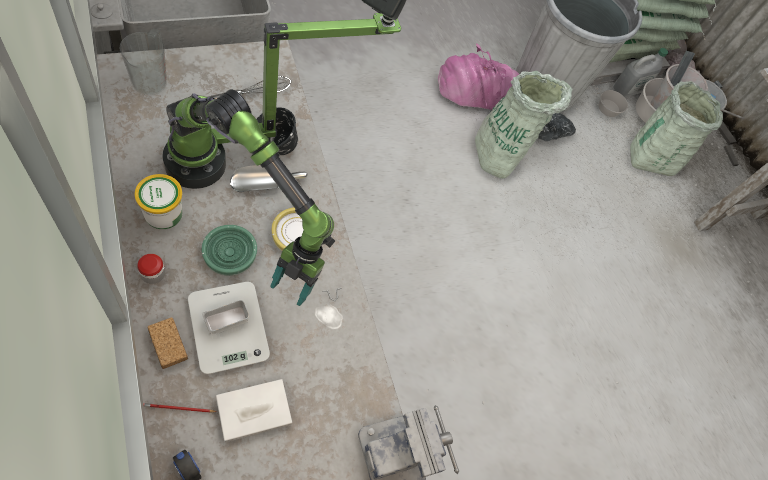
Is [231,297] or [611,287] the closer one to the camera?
[231,297]

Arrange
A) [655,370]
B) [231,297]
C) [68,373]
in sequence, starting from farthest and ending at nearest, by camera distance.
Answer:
[655,370] → [231,297] → [68,373]

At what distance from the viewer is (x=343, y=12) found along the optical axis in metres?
3.430

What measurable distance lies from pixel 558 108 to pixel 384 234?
38.02 inches

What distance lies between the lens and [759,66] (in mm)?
3301

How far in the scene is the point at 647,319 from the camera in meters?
2.854

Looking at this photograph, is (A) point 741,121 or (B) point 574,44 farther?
(A) point 741,121

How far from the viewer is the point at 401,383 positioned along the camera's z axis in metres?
2.498

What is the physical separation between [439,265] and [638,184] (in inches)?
48.61

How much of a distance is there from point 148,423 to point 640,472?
1.979 meters

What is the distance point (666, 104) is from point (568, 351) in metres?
1.408

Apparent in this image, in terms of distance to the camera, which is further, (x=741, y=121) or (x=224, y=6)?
(x=741, y=121)

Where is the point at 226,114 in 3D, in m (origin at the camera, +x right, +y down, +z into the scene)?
(-0.329, -0.262, 1.297)

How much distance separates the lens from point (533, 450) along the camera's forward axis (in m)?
2.468

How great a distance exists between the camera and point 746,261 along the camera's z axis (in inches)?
123.08

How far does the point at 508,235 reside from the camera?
115.46 inches

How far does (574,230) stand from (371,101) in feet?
3.935

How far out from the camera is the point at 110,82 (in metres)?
1.859

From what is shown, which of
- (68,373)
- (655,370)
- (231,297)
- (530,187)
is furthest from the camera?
(530,187)

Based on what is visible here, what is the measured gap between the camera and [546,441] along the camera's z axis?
98.25 inches

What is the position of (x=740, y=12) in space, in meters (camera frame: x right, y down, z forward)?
(1.927, -1.230, 3.353)

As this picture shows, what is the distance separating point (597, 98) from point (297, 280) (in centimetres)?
247.9

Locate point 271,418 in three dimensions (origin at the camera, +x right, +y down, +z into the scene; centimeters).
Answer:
(-26.6, 42.2, 146.7)
